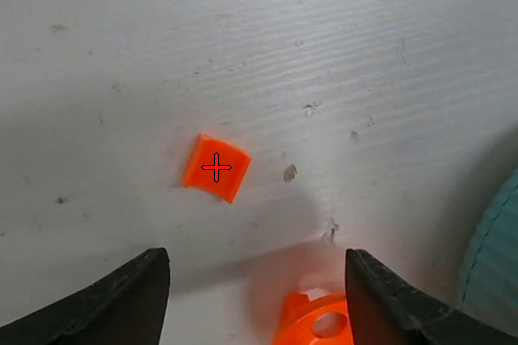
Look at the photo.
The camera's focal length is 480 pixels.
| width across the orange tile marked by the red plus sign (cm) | 1.7 |
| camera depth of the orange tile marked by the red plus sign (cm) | 14.6 |
